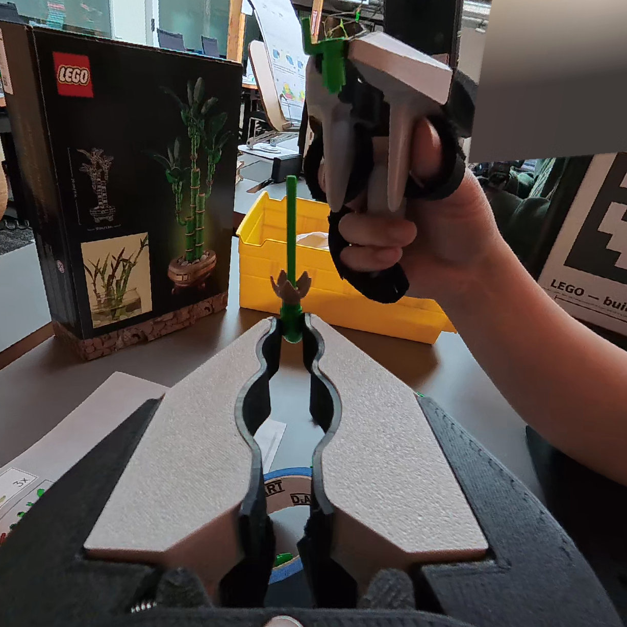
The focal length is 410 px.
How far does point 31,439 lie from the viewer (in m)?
0.300

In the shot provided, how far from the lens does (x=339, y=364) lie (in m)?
0.106

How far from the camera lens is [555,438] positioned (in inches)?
14.07

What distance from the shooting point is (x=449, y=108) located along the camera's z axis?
198 millimetres

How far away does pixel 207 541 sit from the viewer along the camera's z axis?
6.2cm

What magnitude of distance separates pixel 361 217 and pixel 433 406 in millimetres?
172

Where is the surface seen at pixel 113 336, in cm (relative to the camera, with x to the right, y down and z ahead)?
(-20.3, 2.6, 40.3)

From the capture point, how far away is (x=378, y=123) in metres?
0.231

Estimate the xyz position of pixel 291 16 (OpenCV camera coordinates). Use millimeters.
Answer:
(-81, -945, 1443)

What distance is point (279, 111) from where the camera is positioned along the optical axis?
126.7 cm

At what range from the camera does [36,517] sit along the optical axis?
0.209 feet

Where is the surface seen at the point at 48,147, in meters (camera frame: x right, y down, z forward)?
(-0.193, -0.117, 0.302)

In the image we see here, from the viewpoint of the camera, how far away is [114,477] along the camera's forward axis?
0.236 feet
